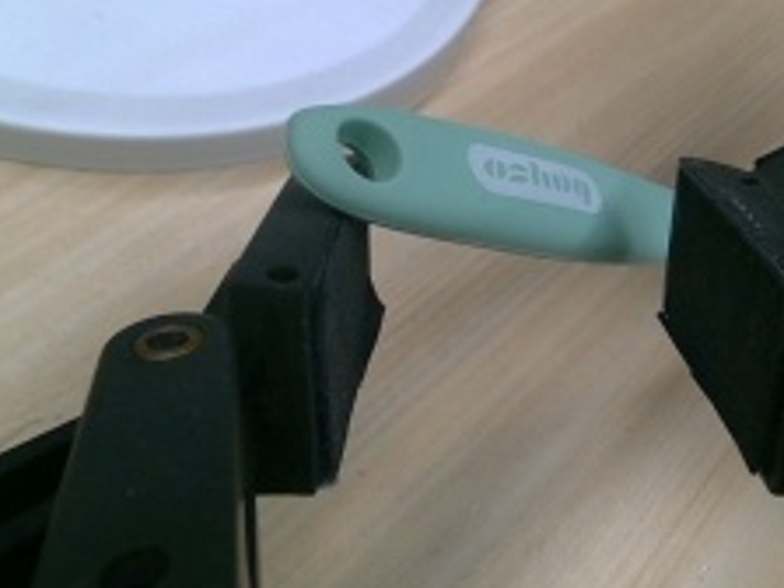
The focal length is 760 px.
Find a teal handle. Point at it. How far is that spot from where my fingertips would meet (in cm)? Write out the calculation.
Where the fingertips would meet: pixel (540, 234), depth ≈ 11.2 cm
Teal handle: pixel (449, 180), depth ≈ 9.8 cm
Forward = object depth − fingertip depth = 9.8 − 11.2 = -1.4 cm
Right of the fingertips ≈ -1.3 cm
Down from the fingertips ≈ -0.7 cm
Straight-line distance = √(forward² + right² + down²) = √((-1.4)² + (-1.3)² + (-0.7)²) = 2.0 cm
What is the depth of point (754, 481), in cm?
17.6
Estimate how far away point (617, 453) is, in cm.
16.9
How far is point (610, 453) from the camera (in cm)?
16.8
